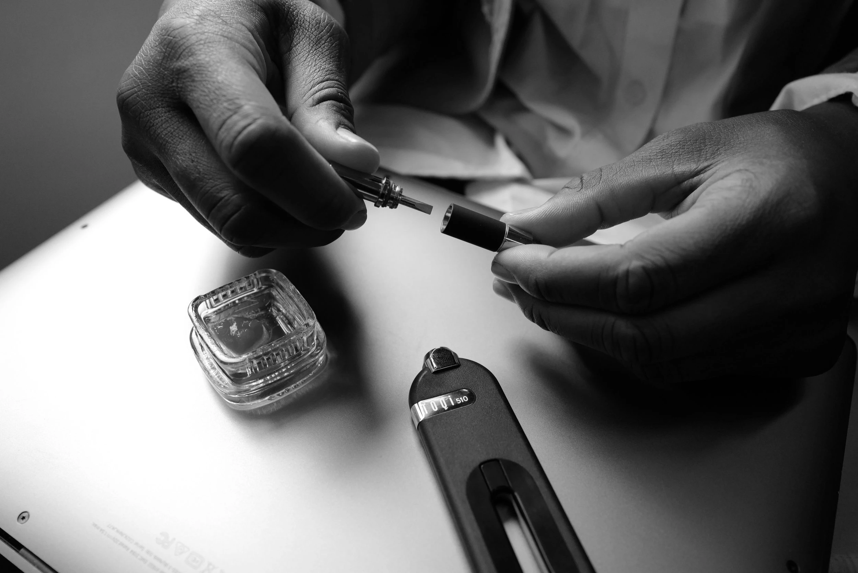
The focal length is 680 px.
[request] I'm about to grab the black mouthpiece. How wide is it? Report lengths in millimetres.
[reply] 9mm
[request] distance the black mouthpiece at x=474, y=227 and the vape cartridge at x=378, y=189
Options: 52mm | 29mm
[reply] 29mm
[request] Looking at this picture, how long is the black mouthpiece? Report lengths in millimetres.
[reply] 18mm
